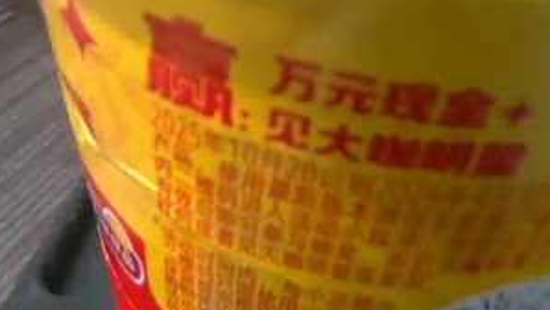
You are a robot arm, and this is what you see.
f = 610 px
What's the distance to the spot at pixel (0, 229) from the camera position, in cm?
49.4 cm
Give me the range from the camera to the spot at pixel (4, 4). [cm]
66.3 cm
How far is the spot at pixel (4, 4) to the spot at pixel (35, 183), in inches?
10.2 in
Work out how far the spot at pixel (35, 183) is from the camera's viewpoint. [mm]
522 mm
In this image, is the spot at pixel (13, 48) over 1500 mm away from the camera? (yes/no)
No
